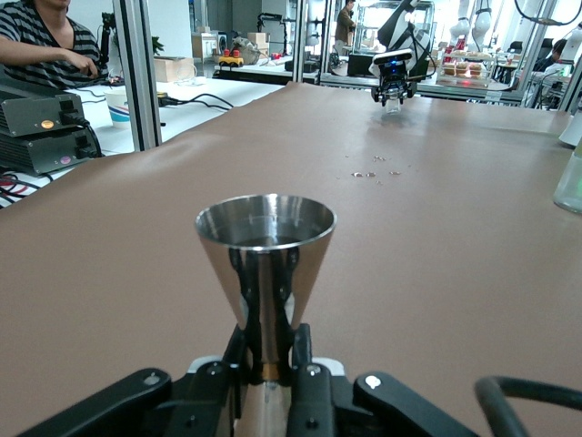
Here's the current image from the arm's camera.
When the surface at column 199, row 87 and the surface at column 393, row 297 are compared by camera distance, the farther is the surface at column 199, row 87.
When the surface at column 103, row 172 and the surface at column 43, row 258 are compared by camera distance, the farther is the surface at column 103, row 172.
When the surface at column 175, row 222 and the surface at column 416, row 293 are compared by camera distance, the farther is the surface at column 175, row 222.
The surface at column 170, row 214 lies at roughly 477 millimeters from the camera.
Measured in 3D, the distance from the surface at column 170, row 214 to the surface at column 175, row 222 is 26 millimeters.
